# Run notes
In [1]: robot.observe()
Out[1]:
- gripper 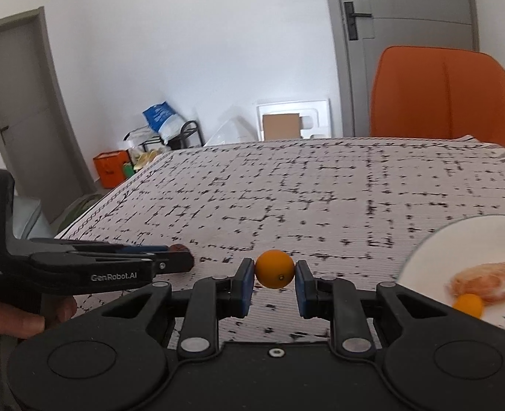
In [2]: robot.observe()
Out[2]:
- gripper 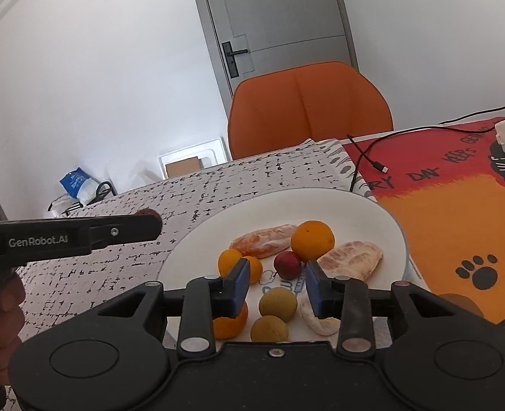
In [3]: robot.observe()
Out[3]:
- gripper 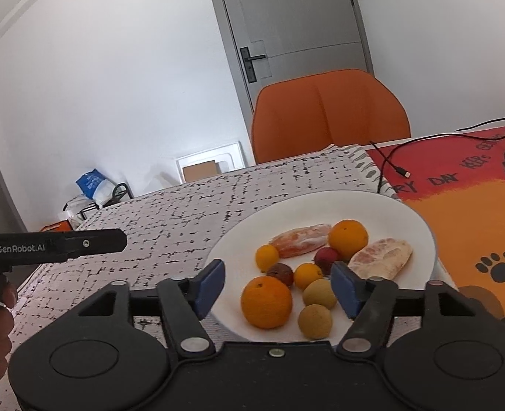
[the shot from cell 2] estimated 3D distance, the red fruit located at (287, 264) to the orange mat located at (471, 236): 7 inches.
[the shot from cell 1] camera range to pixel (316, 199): 12 inches.
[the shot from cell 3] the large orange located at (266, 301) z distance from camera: 8 inches.
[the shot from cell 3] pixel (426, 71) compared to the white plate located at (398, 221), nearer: The white plate located at (398, 221).
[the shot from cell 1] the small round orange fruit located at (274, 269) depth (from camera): 5 inches.
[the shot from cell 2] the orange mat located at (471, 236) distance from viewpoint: 8 inches.
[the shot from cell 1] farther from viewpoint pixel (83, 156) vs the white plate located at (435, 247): Pixel (83, 156).
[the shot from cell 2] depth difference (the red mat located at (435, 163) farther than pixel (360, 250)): 6 inches.
